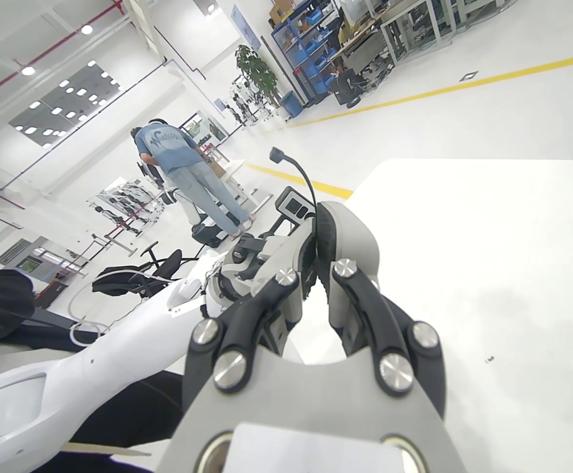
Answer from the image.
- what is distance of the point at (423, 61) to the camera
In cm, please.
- Approximately 262.0 cm
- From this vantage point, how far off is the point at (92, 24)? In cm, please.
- Approximately 470.1 cm
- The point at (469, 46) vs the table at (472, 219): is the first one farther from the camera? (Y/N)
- Y
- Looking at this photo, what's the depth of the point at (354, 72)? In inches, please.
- Approximately 129.1 in
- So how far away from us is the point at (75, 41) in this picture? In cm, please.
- Approximately 472.7 cm
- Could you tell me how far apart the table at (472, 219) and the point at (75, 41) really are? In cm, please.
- Approximately 755.2 cm
